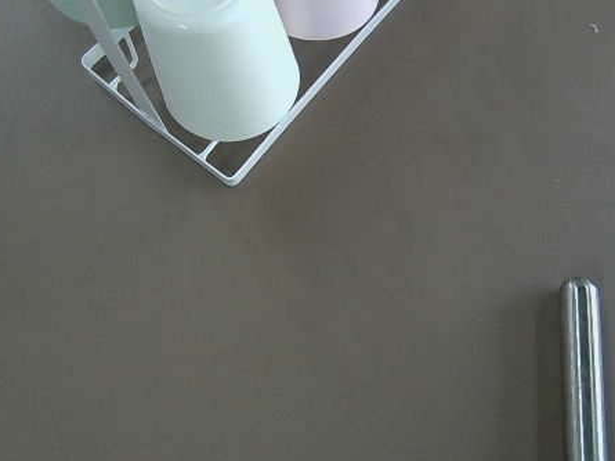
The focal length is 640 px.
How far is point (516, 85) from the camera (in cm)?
45.8
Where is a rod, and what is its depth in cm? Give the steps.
Pixel: (579, 298)
Endpoints: (565, 417), (604, 415)
Span in pixels = √((604 − 565)² + (417 − 415)²) = 39 px
Physical span ≈ 2.3 cm
Depth = focal length × physical span / span in pixels = 640 × 2.3 / 39 = 37.7 cm
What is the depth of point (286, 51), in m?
0.331
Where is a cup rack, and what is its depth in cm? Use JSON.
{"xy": [116, 62], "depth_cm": 34.8}
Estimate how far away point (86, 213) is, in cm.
41.4
